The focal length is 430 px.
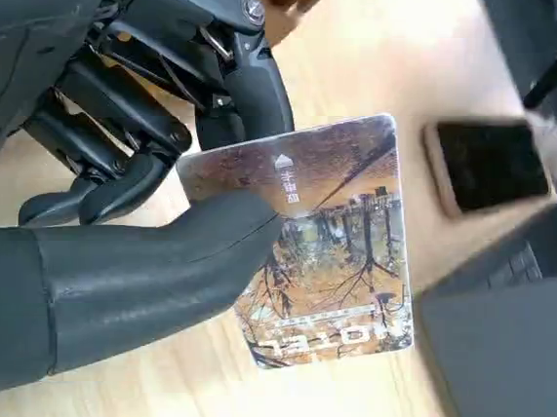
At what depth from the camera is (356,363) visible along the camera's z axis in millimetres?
271

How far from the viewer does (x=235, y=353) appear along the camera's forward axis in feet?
0.711

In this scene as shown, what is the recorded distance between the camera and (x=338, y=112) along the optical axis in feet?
0.979

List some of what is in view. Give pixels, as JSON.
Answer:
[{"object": "card", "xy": [336, 239]}]

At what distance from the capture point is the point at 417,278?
32.3cm
